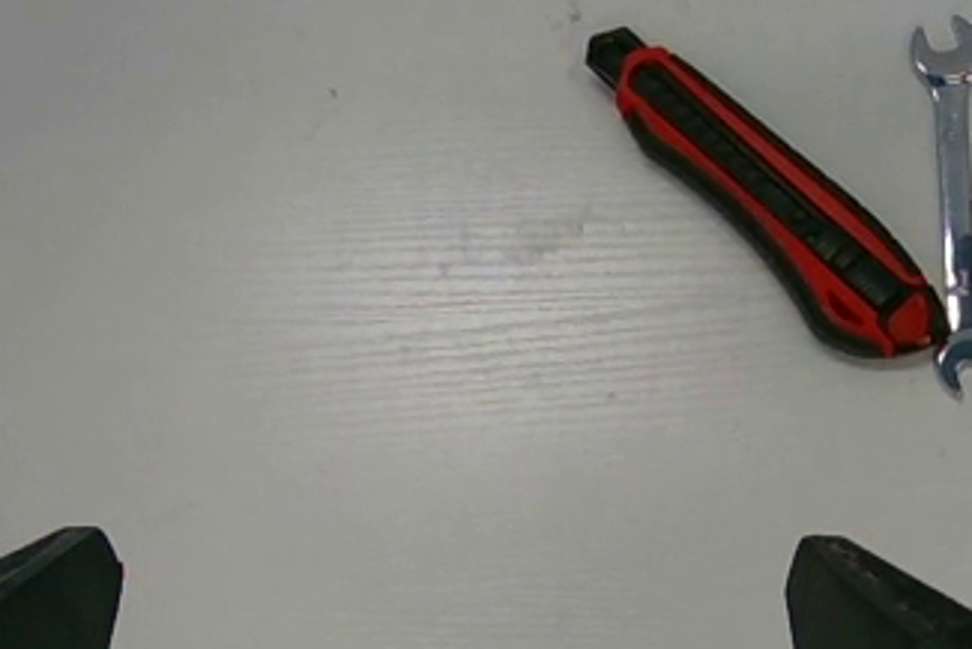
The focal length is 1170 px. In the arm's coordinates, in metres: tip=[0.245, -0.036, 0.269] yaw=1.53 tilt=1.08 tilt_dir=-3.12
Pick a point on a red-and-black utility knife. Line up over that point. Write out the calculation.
Red-and-black utility knife: at (856, 285)
Going straight down, the gripper lands at: (565, 618)
Offset right in the image ≈ 0.099 m
Offset up in the image ≈ 0.108 m
Image right, in the arm's axes = (cos(yaw), sin(yaw)) = (cos(1.53), sin(1.53)) = (0.041, 0.999)
Image up, in the arm's axes = (-sin(yaw), cos(yaw)) = (-0.999, 0.041)
Move = offset right × image right + offset up × image up = 0.099 × (0.041, 0.999) + 0.108 × (-0.999, 0.041) = (-0.104, 0.103) m
Target = tip + move = (0.245, -0.036) + (-0.104, 0.103) = (0.141, 0.067) m
Length of the move = √((-0.104)² + 0.103²) = 0.146 m
Lined up before the move (within 0.02 m)? 0.146 ≥ 0.02, so no
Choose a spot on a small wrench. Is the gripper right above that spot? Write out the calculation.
Small wrench: at (952, 70)
Going straight down, the gripper lands at: (565, 618)
Offset right in the image ≈ 0.139 m
Offset up in the image ≈ 0.191 m
Image right, in the arm's axes = (cos(yaw), sin(yaw)) = (cos(1.53), sin(1.53)) = (0.041, 0.999)
Image up, in the arm's axes = (-sin(yaw), cos(yaw)) = (-0.999, 0.041)
Move = offset right × image right + offset up × image up = 0.139 × (0.041, 0.999) + 0.191 × (-0.999, 0.041) = (-0.185, 0.147) m
Target = tip + move = (0.245, -0.036) + (-0.185, 0.147) = (0.060, 0.111) m
Length of the move = √((-0.185)² + 0.147²) = 0.236 m
Lined up (within 0.02 m)? 0.236 ≥ 0.02, so no
